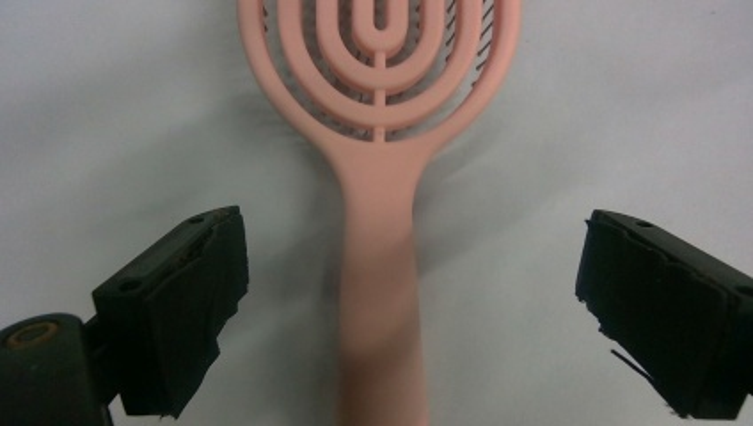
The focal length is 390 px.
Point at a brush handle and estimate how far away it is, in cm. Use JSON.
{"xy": [382, 382], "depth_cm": 10.4}
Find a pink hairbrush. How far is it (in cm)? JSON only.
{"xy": [380, 71], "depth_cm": 10.4}
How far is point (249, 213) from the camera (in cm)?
13.0
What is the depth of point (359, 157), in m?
0.109
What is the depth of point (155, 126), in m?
0.127
